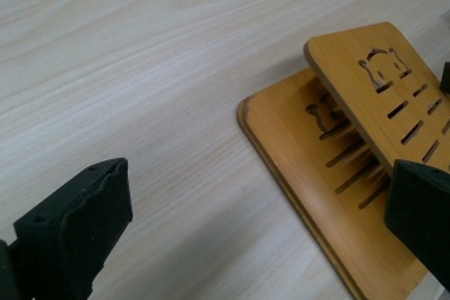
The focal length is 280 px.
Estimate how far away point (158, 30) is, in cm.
17.5
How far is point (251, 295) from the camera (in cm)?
14.2
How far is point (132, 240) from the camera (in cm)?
13.5
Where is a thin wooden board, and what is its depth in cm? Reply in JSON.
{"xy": [330, 175], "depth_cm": 16.7}
